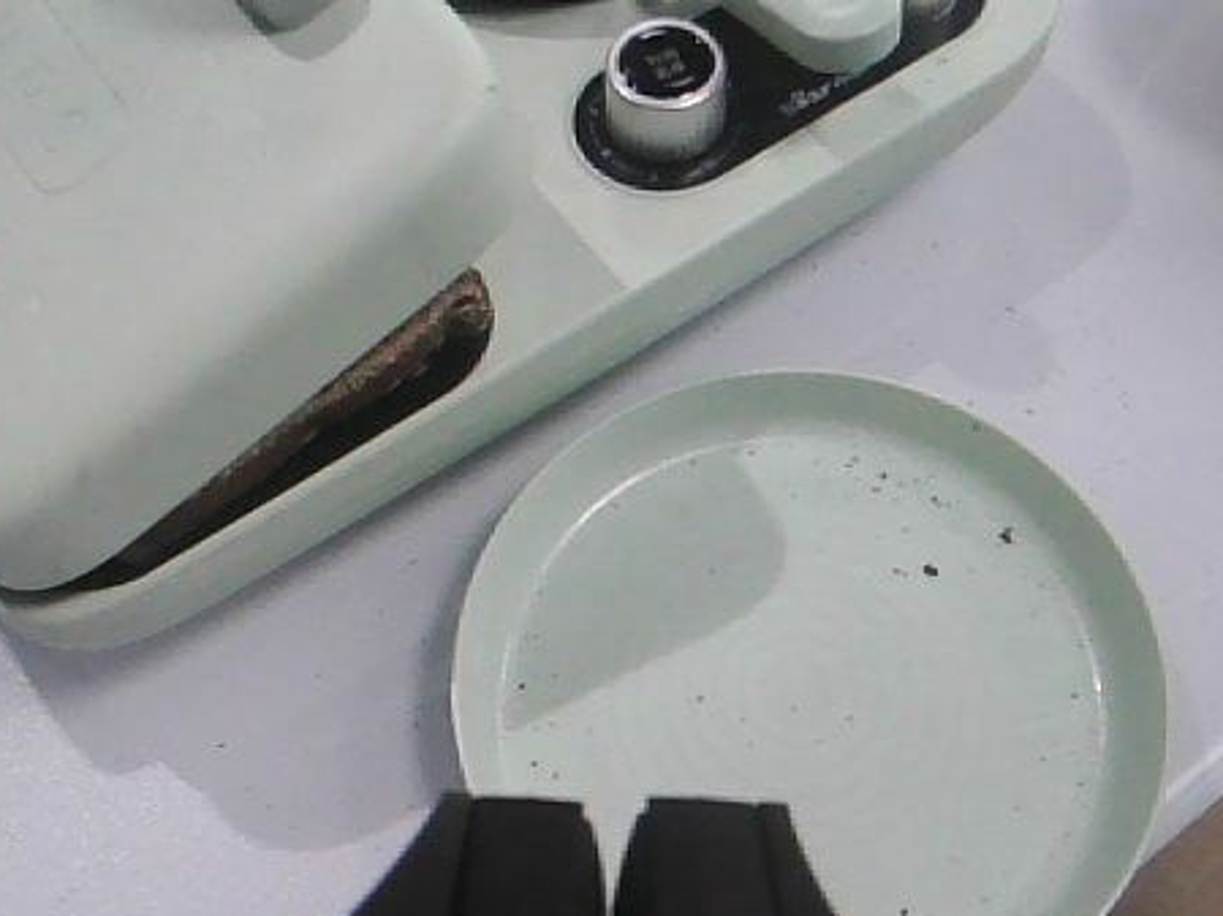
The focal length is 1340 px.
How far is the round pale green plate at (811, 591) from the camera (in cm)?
34.7
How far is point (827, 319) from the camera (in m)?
0.418
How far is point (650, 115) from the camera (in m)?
0.356
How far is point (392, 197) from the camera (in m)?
0.282
